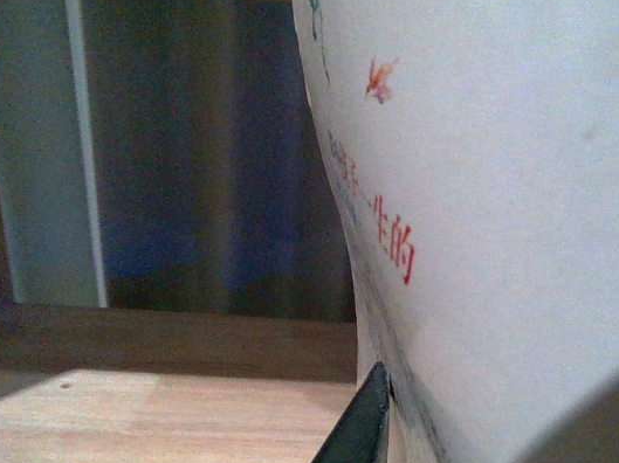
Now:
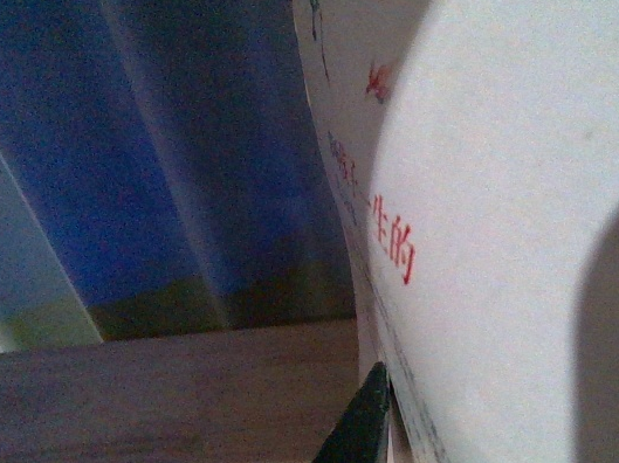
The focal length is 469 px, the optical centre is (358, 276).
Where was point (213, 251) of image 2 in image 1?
[216, 249]
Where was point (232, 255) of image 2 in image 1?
[228, 254]
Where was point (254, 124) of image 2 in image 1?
[273, 172]
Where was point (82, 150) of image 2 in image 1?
[143, 159]
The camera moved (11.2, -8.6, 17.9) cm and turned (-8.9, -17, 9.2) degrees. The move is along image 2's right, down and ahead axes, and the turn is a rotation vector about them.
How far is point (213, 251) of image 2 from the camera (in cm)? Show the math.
Same point in image 1: (216, 249)
Lens distortion: small
With the camera's turn undone = (216, 249) rotated by (8.9, 17, -9.2) degrees = (350, 189)
Parallax in x = 350 − 213 = 137 px
Pixels from centre = 350 − 358 = -8 px
Depth = (focal length × move right − pixels from centre × move ahead) ÷ parallax = (469 × 11.2 − (-8) × 17.9) ÷ 137 = (5252.8 − (-143.2)) ÷ 137 = 5396 ÷ 137 = 39.4 cm
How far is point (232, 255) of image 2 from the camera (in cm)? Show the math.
Same point in image 1: (228, 254)
Lens distortion: small
With the camera's turn undone = (228, 254) rotated by (8.9, 17, -9.2) degrees = (361, 192)
Parallax in x = 361 − 232 = 129 px
Pixels from centre = 361 − 358 = 3 px
Depth = (focal length × move right − pixels from centre × move ahead) ÷ parallax = (469 × 11.2 − 3 × 17.9) ÷ 129 = (5252.8 − 53.7) ÷ 129 = 5199.1 ÷ 129 = 40.3 cm
